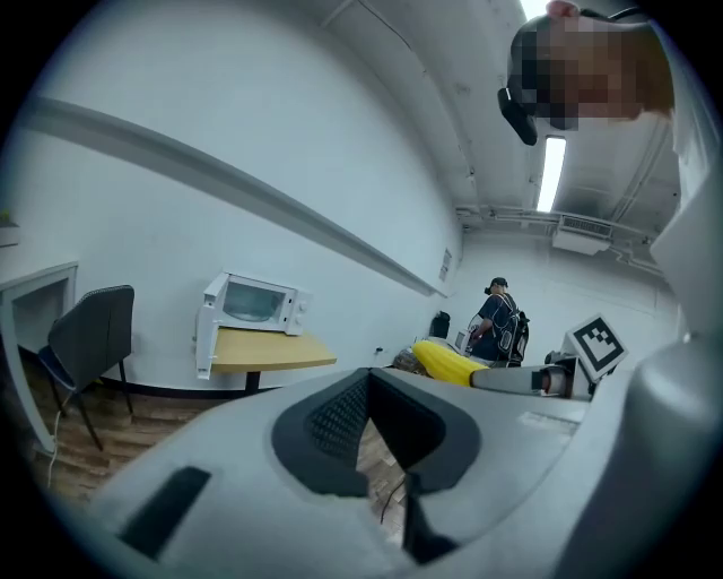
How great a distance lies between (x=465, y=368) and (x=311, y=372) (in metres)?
1.629

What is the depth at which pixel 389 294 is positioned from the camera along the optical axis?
2126 millimetres

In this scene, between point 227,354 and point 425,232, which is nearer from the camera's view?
point 227,354

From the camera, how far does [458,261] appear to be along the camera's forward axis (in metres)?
3.504

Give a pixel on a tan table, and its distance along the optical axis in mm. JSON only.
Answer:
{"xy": [271, 348], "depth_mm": 672}

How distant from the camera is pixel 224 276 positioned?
537 millimetres

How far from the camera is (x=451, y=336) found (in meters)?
3.274

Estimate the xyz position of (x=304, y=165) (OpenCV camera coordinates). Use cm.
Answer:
(-38.5, -78.8, 92.1)

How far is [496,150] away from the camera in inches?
58.48

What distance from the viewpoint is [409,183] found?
173.2 centimetres

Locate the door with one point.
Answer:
(207, 337)

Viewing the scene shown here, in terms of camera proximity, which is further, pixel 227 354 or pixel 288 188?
pixel 288 188

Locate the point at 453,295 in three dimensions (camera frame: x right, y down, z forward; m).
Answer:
(1.929, 0.160, 3.444)

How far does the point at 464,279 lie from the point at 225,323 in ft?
12.841

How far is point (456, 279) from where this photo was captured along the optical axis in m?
3.469

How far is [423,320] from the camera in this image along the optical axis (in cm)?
306.4

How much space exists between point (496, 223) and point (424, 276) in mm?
2329

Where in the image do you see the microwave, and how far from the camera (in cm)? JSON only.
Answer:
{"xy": [258, 303], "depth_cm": 96.5}

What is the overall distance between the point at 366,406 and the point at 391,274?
6.645 feet

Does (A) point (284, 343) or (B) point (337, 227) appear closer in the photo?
(A) point (284, 343)
